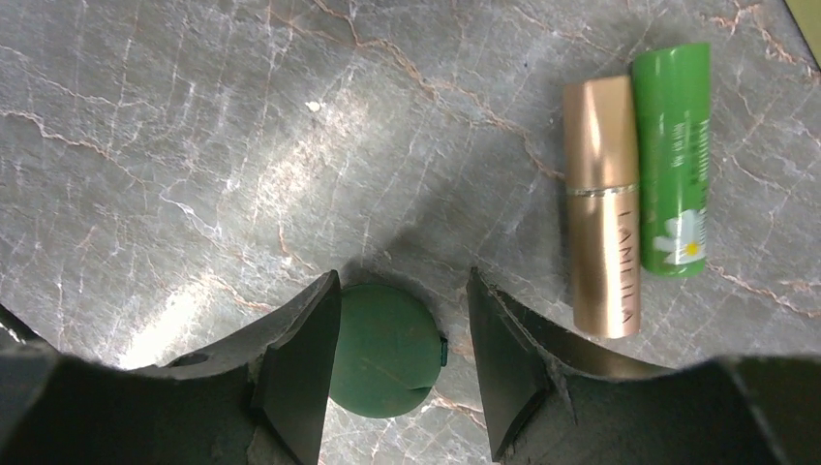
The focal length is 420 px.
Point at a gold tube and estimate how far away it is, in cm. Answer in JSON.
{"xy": [599, 118], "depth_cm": 12.2}
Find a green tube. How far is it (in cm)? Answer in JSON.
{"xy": [671, 70], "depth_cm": 11.3}
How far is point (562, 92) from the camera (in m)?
0.134
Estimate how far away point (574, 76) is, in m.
0.133
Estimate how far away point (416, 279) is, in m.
0.156
